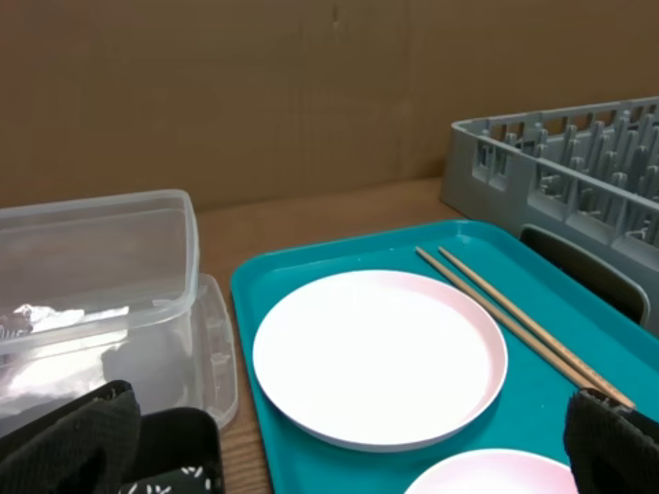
find the forward offset of the thin wooden chopstick @ (537, 330) from the fingertips along the tool axis
The thin wooden chopstick @ (537, 330) is 9.0 inches ahead.
Lateral offset direction of the plate @ (382, 356) relative to the TCP: left or right?
Right for the plate @ (382, 356).
What's the camera's distance to the plate @ (382, 356)?
Approximately 13.6 inches.
Measure the sideways offset of the thin wooden chopstick @ (537, 330) from the jaws.
Just about 6.0 inches to the right.
